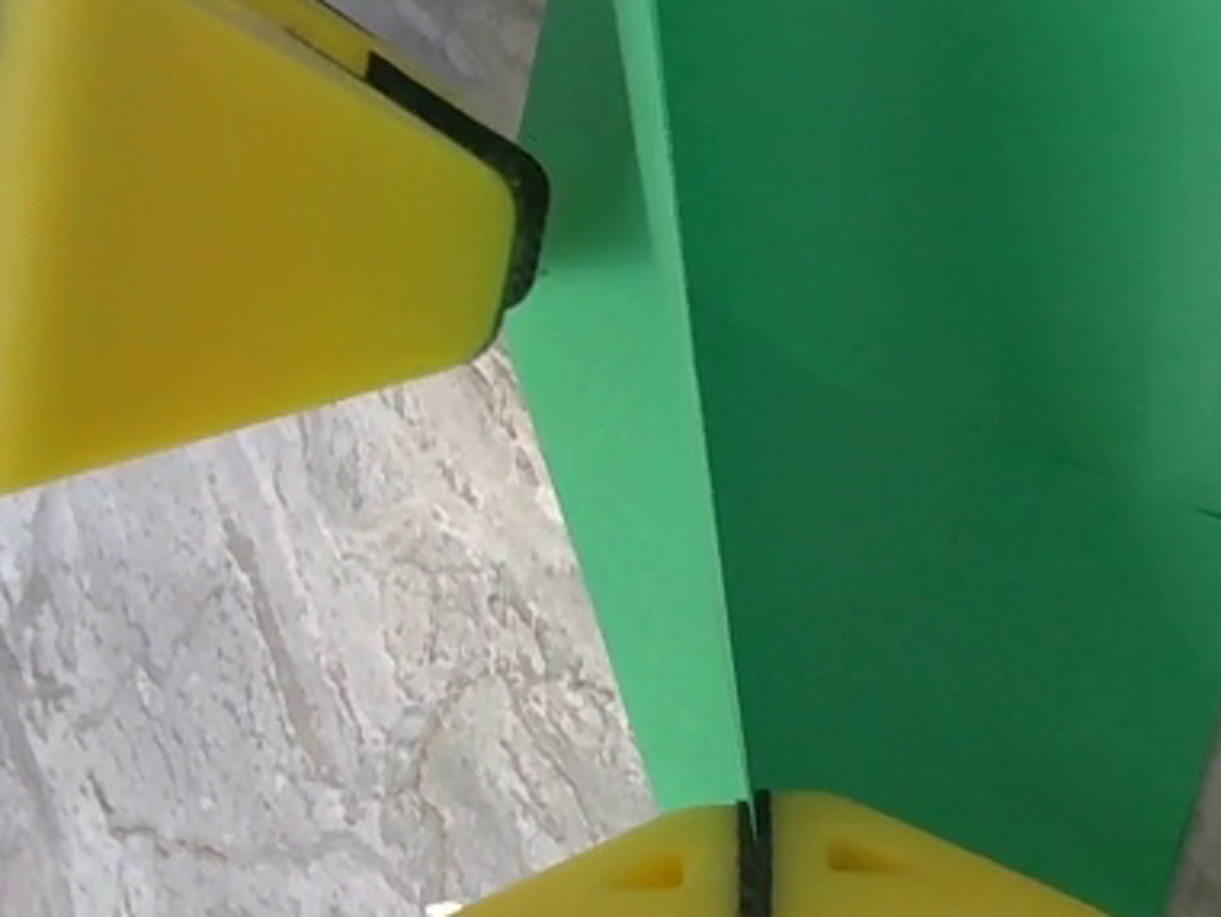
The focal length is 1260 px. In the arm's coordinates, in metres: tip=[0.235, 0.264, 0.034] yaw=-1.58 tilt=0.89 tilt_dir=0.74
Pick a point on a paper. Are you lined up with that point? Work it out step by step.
Paper: pixel (998, 267)
Where the gripper would land if it went straight down: (860, 838)
Error right in the image ≈ 0.016 m
Error up in the image ≈ 0.046 m
Image right, in the arm's axes = (cos(yaw), sin(yaw)) = (cos(-1.58), sin(-1.58)) = (-0.009, -1.000)
Image up, in the arm's axes = (-sin(yaw), cos(yaw)) = (1.000, -0.009)
Move = error right × image right + error up × image up = 0.016 × (-0.009, -1.000) + 0.046 × (1.000, -0.009) = (0.046, -0.016) m
Goal = tip + move = (0.235, 0.264) + (0.046, -0.016) = (0.281, 0.248) m
Length of the move = √(0.046² + (-0.016)²) = 0.049 m
Lined up (within 0.02 m)? 0.049 ≥ 0.02, so no
